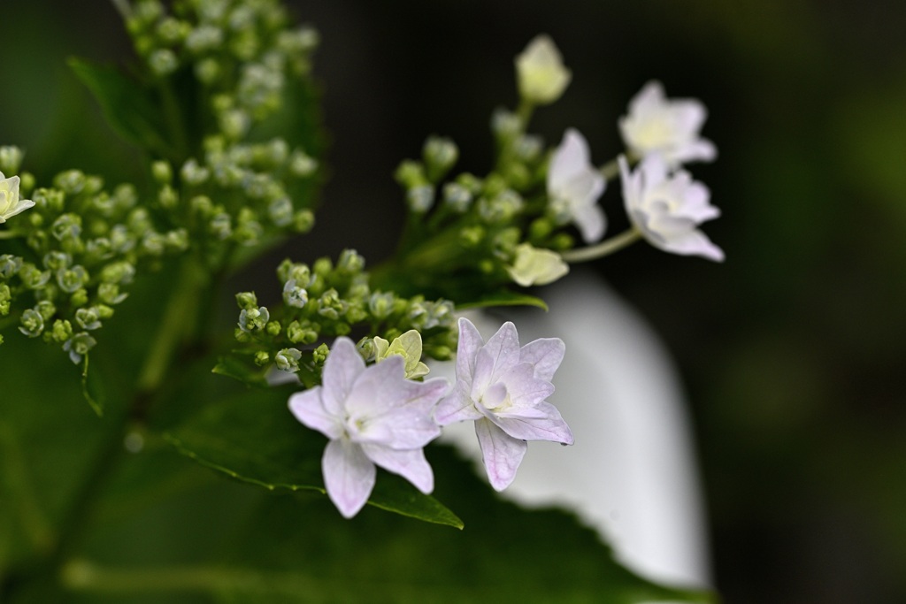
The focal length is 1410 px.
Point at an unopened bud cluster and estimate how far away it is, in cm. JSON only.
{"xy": [335, 315], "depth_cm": 33.9}
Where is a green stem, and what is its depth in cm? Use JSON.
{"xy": [174, 325], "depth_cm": 40.0}
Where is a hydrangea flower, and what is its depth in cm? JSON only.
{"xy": [369, 424], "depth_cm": 30.3}
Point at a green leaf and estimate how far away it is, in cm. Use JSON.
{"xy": [285, 454], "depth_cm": 35.1}
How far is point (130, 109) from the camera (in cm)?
38.4
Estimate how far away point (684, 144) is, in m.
0.415
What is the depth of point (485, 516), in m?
0.433
